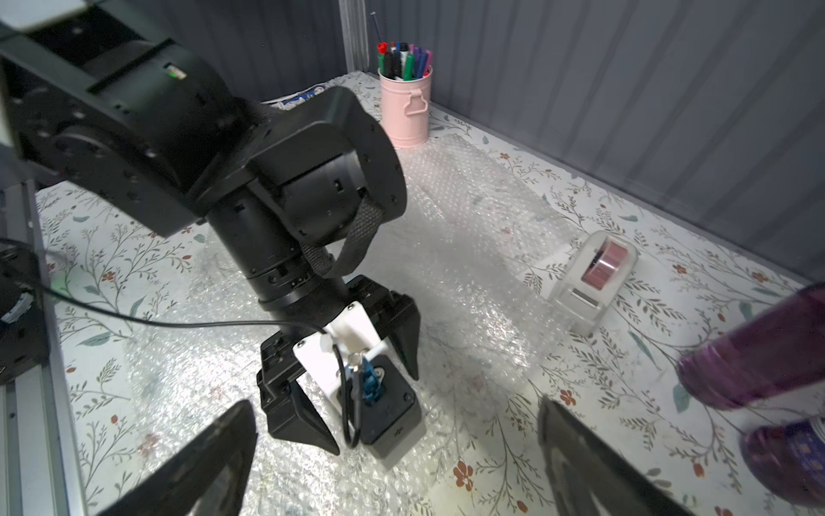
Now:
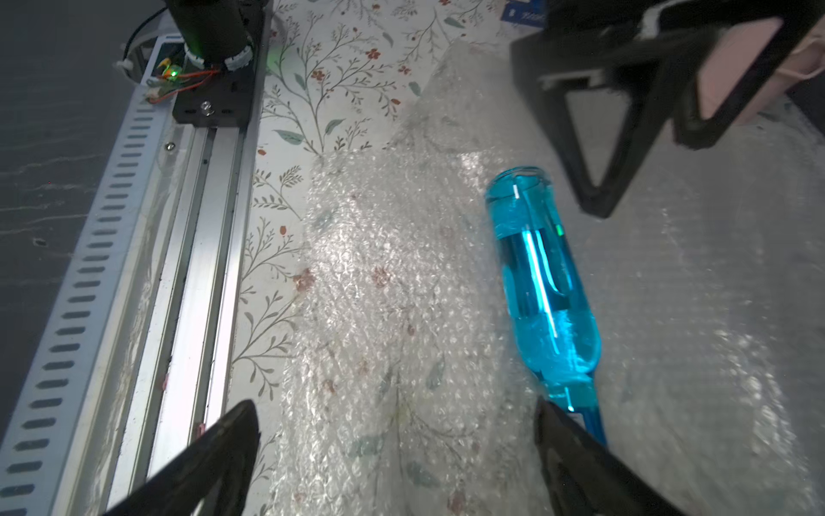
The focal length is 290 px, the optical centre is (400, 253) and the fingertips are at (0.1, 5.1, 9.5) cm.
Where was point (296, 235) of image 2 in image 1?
[129, 414]
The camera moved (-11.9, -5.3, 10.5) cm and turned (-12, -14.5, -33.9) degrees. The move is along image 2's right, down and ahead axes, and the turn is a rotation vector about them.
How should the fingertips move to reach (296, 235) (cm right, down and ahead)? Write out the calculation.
In image 1: (129, 414)
Lens distortion: small
With the camera's turn undone = (129, 414) rotated by (12, 14.5, 33.9) degrees = (229, 205)
Parallax in x = 229 − 296 = -67 px
Pixels from centre = 229 − 400 = -171 px
Depth = (focal length × move right − pixels from centre × move ahead) ÷ parallax = (290 × (-11.9) − (-171) × 10.5) ÷ (-67) = (-3451 − (-1795.5)) ÷ (-67) = -1655.5 ÷ (-67) = 24.7 cm
Right of the camera = (x − centre x) × depth ÷ focal length = (296 − 400) × 24.7 ÷ 290 = -8.9 cm
Down from the camera = (y − centre y) × depth ÷ focal length = (235 − 253) × 24.7 ÷ 290 = -1.5 cm
From the fingertips = (right, down, depth) − fingertips = (-8.9, -1.5, 24.7) − (0.1, 5.1, 9.5) = (-9.0, -6.6, 15.2) cm
Between the fingers? no
